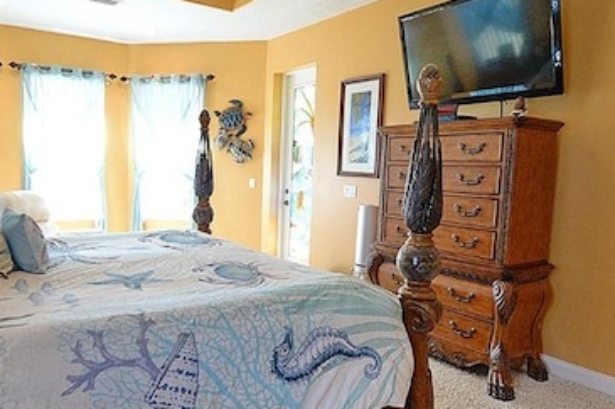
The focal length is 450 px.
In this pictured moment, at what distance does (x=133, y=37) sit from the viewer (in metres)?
5.16

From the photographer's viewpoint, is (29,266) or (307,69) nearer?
(29,266)

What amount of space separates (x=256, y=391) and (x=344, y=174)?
328 cm

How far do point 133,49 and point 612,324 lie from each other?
17.5 feet

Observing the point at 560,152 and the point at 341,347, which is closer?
the point at 341,347

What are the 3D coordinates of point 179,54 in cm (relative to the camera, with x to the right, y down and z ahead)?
(-159, -183, 538)

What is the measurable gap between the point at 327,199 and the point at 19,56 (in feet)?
12.3

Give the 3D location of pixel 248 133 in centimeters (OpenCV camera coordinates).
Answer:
(-74, -85, 539)

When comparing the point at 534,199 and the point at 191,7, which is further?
the point at 191,7

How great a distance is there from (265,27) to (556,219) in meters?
3.38

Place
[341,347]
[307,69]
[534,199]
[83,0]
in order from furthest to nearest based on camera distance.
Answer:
[307,69] > [83,0] > [534,199] > [341,347]

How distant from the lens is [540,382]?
2976 mm

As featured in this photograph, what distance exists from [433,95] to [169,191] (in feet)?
13.9

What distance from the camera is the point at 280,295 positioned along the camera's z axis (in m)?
1.62

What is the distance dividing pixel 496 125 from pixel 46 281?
252 cm

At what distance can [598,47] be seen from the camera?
9.61 ft

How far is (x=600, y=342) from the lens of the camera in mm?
2918

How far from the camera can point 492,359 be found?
275cm

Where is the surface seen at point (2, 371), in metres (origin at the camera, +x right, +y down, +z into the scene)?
(-0.78, 0.43, 1.05)

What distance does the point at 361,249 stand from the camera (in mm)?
4032

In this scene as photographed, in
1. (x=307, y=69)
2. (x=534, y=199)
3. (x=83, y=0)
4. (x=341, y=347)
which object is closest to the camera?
(x=341, y=347)

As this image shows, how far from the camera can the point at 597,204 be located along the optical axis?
294cm

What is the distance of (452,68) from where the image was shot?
3349 mm
